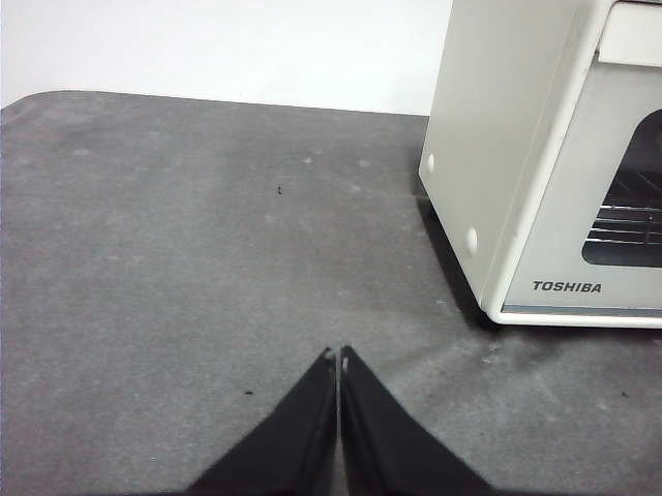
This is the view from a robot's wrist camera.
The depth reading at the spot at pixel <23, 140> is 498 mm.
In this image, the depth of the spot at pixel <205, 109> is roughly 632 mm.
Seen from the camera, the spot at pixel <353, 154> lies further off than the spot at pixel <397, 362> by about 266 mm.
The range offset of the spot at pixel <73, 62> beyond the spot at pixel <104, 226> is 251 mm.
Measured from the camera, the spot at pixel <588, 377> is 284 mm away.
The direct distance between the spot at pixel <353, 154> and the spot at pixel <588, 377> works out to 349 mm.
